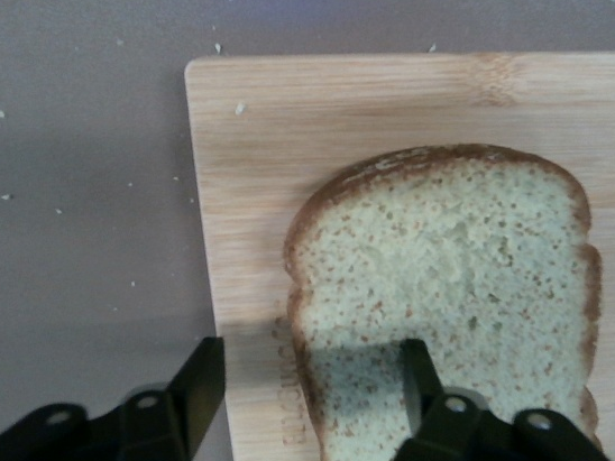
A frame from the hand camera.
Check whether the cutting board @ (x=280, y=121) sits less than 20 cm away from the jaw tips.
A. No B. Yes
B.
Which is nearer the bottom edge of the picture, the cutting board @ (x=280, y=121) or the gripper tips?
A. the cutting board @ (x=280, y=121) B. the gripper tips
B.
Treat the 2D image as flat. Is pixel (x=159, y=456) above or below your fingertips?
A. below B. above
A.
